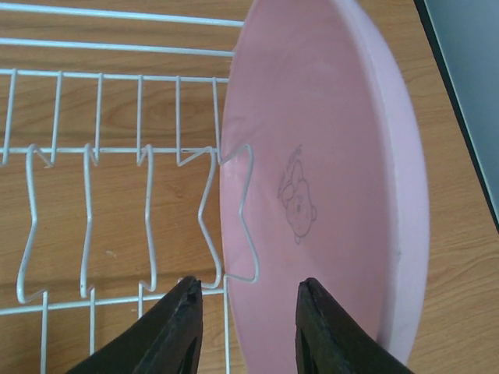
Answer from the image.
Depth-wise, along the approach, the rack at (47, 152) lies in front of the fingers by one hundred fifty-three millimetres.
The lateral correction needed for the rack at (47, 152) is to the left.
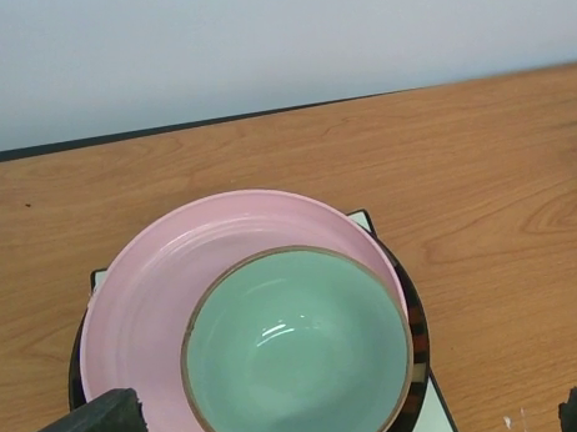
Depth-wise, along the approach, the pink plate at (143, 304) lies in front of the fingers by two hundred millimetres.
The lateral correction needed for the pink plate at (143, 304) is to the left.
